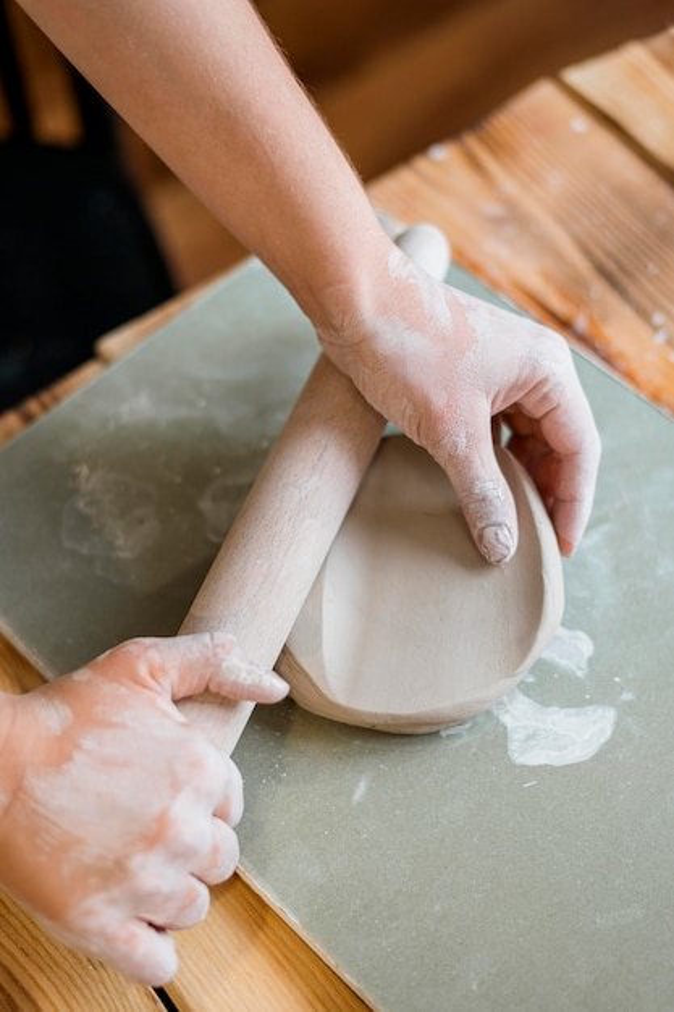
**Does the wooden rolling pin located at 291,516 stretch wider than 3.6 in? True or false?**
False.

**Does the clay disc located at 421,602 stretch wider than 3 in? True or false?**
True.

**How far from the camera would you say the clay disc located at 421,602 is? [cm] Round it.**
Roughly 85 cm from the viewpoint.

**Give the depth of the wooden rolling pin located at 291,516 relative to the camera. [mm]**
About 832 mm.

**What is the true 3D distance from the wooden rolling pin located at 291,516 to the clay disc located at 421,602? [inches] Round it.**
Estimated: 3 in.

